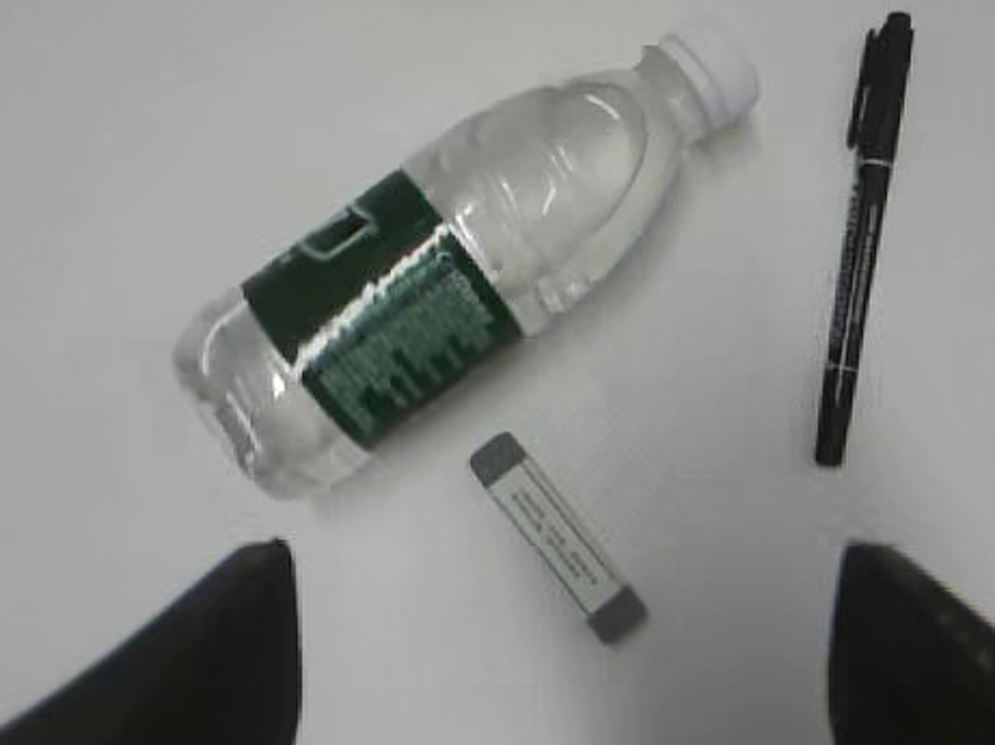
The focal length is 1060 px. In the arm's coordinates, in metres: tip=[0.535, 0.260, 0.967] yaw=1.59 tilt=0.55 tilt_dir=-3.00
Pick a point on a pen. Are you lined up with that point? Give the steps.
Pen: at (875, 119)
Where the gripper would land: (595, 559)
Offset right in the image: about 0.084 m
Offset up in the image: about 0.129 m
Image right, in the arm's axes = (cos(yaw), sin(yaw)) = (cos(1.59), sin(1.59)) = (-0.019, 1.000)
Image up, in the arm's axes = (-sin(yaw), cos(yaw)) = (-1.000, -0.019)
Move = offset right * image right + offset up * image up = 0.084 * (-0.019, 1.000) + 0.129 * (-1.000, -0.019) = (-0.131, 0.082) m
Goal = tip + move = (0.535, 0.260) + (-0.131, 0.082) = (0.404, 0.342) m
Length of the move = sqrt((-0.131)^2 + 0.082^2) = 0.155 m
Lined up (within 0.02 m)? 0.155 >= 0.02, so no
